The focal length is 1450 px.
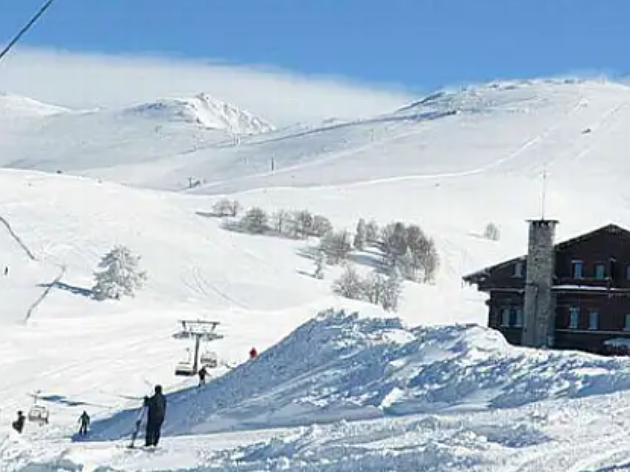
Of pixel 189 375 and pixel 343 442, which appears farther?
pixel 189 375

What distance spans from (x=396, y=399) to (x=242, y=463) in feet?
29.9

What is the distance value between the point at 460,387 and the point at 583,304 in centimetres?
3149

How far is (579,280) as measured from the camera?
62.5m

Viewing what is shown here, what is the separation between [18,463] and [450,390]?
31.5 ft

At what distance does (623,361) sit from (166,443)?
10126mm

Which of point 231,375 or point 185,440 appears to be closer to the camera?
point 185,440

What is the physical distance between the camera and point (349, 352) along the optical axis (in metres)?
37.8

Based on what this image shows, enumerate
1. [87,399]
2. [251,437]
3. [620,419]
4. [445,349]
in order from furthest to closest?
[87,399]
[445,349]
[251,437]
[620,419]

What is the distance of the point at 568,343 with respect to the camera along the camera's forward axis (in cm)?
6247

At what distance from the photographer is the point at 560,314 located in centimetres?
6252

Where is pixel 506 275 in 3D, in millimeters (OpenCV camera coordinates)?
(8258, 1703, 62118)

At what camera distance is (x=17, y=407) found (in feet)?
177

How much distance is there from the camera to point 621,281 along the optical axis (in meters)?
62.1

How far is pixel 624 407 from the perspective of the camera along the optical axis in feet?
83.6

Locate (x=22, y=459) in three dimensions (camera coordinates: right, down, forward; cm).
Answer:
(-689, 526, 3470)

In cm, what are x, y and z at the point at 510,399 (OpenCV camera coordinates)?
(410, 343, 3018)

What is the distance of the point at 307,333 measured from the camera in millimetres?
41122

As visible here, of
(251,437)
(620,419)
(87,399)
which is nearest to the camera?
(620,419)

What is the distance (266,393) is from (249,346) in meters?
35.5

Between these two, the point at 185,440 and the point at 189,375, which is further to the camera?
the point at 189,375

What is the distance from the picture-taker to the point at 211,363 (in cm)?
6420

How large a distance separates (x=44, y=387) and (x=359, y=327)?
22492 mm
